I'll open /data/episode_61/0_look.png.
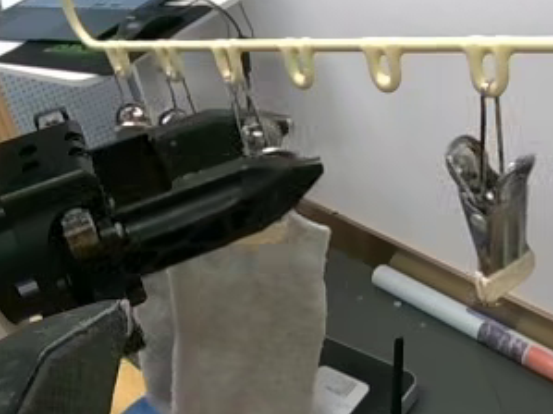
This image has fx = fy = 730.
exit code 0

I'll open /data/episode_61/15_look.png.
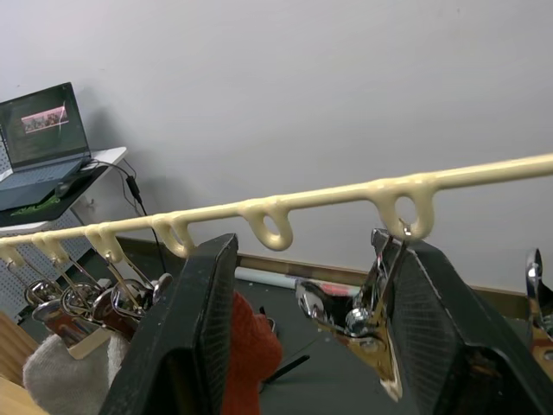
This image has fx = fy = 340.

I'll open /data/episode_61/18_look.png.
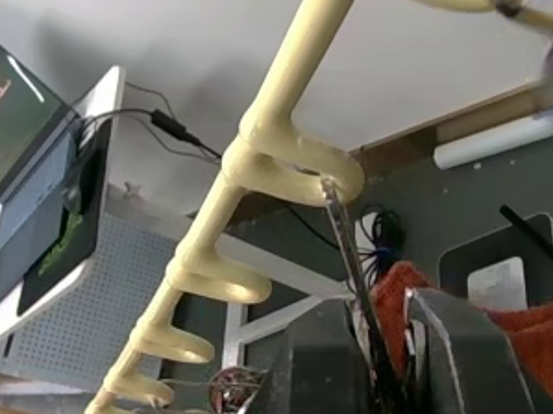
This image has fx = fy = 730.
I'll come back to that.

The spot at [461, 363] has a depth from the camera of 0.076 m.
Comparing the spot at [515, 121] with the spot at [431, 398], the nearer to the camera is the spot at [431, 398].
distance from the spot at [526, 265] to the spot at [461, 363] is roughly 1.017 m
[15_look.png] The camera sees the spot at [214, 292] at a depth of 0.071 m.
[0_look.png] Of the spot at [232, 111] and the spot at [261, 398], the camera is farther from the spot at [261, 398].
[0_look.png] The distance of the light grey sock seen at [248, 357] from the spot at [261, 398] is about 0.029 m.
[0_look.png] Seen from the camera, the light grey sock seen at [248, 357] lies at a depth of 0.344 m.
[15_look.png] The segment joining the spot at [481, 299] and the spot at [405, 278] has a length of 0.019 m.
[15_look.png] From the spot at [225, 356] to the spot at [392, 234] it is 0.054 m.
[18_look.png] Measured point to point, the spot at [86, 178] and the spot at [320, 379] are 1.079 m apart.
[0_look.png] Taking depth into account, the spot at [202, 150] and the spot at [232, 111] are 0.022 m apart.
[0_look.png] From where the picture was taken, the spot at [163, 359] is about 0.355 m away.
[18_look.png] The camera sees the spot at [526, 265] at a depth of 1.030 m.
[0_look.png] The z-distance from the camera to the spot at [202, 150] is 0.244 m.
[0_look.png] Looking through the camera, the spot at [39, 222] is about 0.211 m away.
